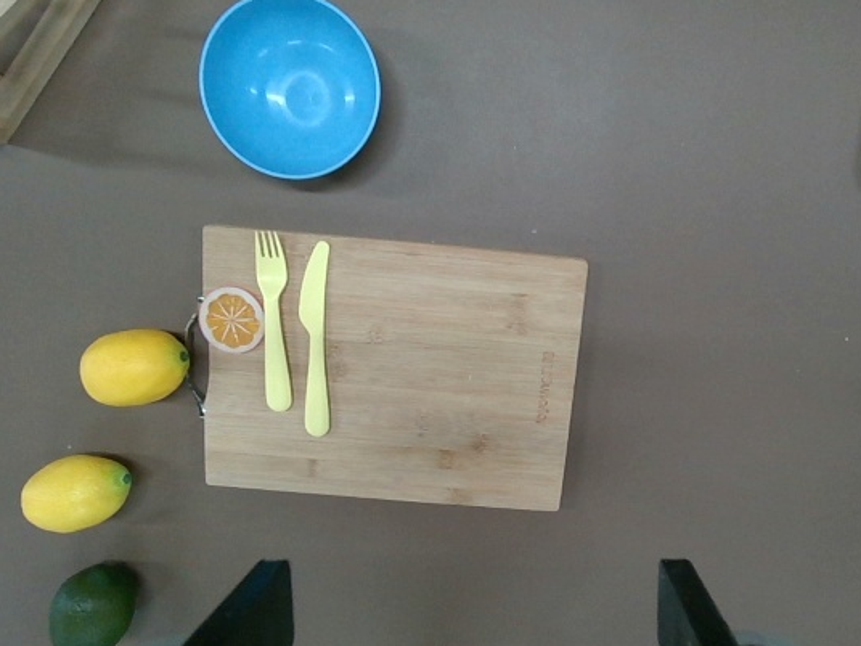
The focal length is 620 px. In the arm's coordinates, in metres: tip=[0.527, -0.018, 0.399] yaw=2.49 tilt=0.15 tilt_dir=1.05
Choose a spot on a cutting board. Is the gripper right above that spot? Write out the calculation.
Cutting board: pixel (452, 343)
Going straight down, the gripper lands at: (495, 302)
Offset right in the picture ≈ -0.039 m
Offset up in the picture ≈ -0.035 m
Picture right, in the arm's axes = (cos(yaw), sin(yaw)) = (cos(2.49), sin(2.49)) = (-0.795, 0.606)
Picture up, in the arm's axes = (-sin(yaw), cos(yaw)) = (-0.606, -0.795)
Move = offset right × picture right + offset up × picture up = -0.039 × (-0.795, 0.606) + (-0.035) × (-0.606, -0.795) = (0.052, 0.004) m
New position = tip + move = (0.527, -0.018) + (0.052, 0.004) = (0.579, -0.014) m
Distance to move = √(0.052² + 0.004²) = 0.052 m
Lined up (within 0.02 m)? 0.052 ≥ 0.02, so no
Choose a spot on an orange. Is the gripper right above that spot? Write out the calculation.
Orange: pixel (230, 310)
Going straight down, the gripper lands at: (495, 302)
Offset right in the picture ≈ -0.229 m
Offset up in the picture ≈ -0.002 m
Picture right, in the arm's axes = (cos(yaw), sin(yaw)) = (cos(2.49), sin(2.49)) = (-0.795, 0.606)
Picture up, in the arm's axes = (-sin(yaw), cos(yaw)) = (-0.606, -0.795)
Move = offset right × picture right + offset up × picture up = -0.229 × (-0.795, 0.606) + (-0.002) × (-0.606, -0.795) = (0.183, -0.137) m
New position = tip + move = (0.527, -0.018) + (0.183, -0.137) = (0.710, -0.155) m
Distance to move = √(0.183² + (-0.137)²) = 0.229 m
Lined up (within 0.02 m)? 0.229 ≥ 0.02, so no
